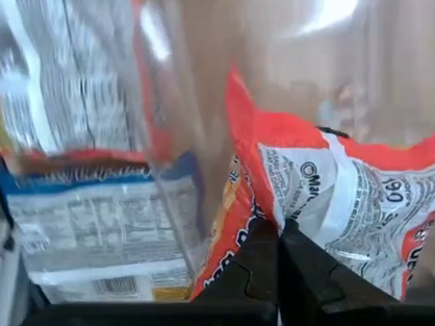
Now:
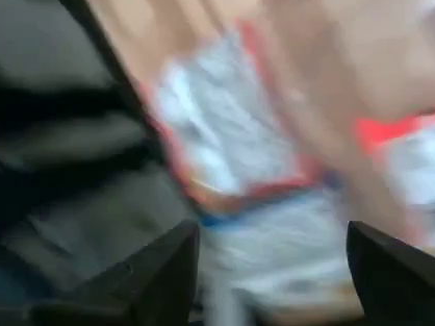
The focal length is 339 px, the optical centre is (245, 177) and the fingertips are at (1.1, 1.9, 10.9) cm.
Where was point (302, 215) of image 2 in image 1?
[135, 200]
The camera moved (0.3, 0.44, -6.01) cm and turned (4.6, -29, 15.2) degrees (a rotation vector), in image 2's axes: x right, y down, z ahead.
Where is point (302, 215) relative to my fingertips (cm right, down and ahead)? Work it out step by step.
Same point in image 1: (135, 200)
Lens distortion: small
With the camera's turn undone = (135, 200) rotated by (-4.6, 29, -15.2) degrees = (322, 232)
Parallax in x = 322 - 302 = 20 px
Pixels from centre = 322 - 245 = 77 px
Depth = (focal length * move right - pixels from centre * move ahead) / parallax = (339 * 0.3 - 77 * (-6.01)) / 20 = (101.7 - (-462.77)) / 20 = 564.47 / 20 = 28.2 cm
Right of the camera = (x - centre x) * depth / focal length = (302 - 245) * 28.2 / 339 = 4.7 cm
Down from the camera = (y - centre y) * depth / focal length = (215 - 177) * 28.2 / 339 = 3.2 cm
From the fingertips = (right, down, depth) - fingertips = (4.7, 3.2, 28.2) - (1.1, 1.9, 10.9) = (3.6, 1.3, 17.3) cm
Between the fingers? no
